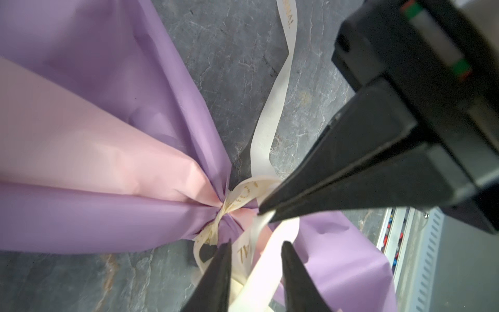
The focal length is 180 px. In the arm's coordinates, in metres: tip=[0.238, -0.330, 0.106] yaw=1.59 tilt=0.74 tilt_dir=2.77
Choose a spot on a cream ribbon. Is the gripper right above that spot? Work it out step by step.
Cream ribbon: pixel (269, 129)
Going straight down, the gripper lands at: (248, 252)
Gap right in the image ≈ 0.055 m
Gap up in the image ≈ 0.100 m
Image right, in the arm's axes = (cos(yaw), sin(yaw)) = (cos(1.59), sin(1.59)) = (-0.019, 1.000)
Image up, in the arm's axes = (-sin(yaw), cos(yaw)) = (-1.000, -0.019)
Move = gap right × image right + gap up × image up = 0.055 × (-0.019, 1.000) + 0.100 × (-1.000, -0.019) = (-0.101, 0.053) m
Target = tip + move = (0.238, -0.330) + (-0.101, 0.053) = (0.137, -0.277) m
Length of the move = √((-0.101)² + 0.053²) = 0.114 m
Lined up (within 0.02 m)? 0.114 ≥ 0.02, so no
